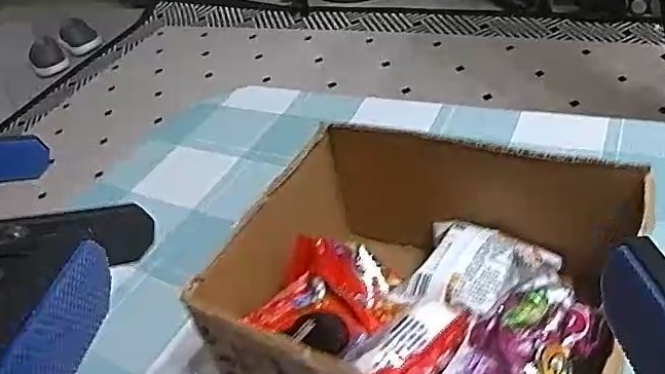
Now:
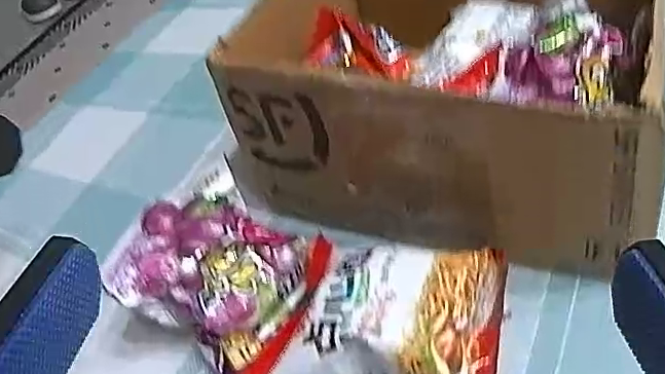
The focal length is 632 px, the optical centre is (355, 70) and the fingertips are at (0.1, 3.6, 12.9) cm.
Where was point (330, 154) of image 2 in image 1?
out of view
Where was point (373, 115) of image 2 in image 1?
out of view
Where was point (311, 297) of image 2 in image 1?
out of view
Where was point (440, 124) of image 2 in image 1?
out of view
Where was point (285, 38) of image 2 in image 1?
[264, 261]
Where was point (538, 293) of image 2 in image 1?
out of view
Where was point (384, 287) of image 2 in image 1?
out of view
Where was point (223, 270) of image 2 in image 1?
out of view
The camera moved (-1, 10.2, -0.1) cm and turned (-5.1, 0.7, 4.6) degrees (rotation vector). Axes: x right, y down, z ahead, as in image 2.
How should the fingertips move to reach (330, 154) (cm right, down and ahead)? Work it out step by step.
Match in image 1: out of view, so can't triangulate
Estimated depth ≈ 31.0 cm
Right of the camera = (x - centre x) · depth / focal length = (330 - 355) · 31.0 / 632 = -1.2 cm
Down from the camera = (y - centre y) · depth / focal length = (154 - 70) · 31.0 / 632 = 4.1 cm
From the fingertips = (right, down, depth) - fingertips = (-1.2, 4.1, 31.0) - (0.1, 3.6, 12.9) = (-1.3, 0.5, 18.1) cm
Would closing now pinch that exact spot? no
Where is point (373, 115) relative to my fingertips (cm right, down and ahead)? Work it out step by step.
Match in image 1: out of view, so can't triangulate
Estimated depth ≈ 27.8 cm
Right of the camera = (x - centre x) · depth / focal length = (373 - 355) · 27.8 / 632 = 0.8 cm
Down from the camera = (y - centre y) · depth / focal length = (115 - 70) · 27.8 / 632 = 2.0 cm
From the fingertips = (right, down, depth) - fingertips = (0.8, 2.0, 27.8) - (0.1, 3.6, 12.9) = (0.7, -1.6, 14.9) cm
Would closing now pinch that exact spot? no
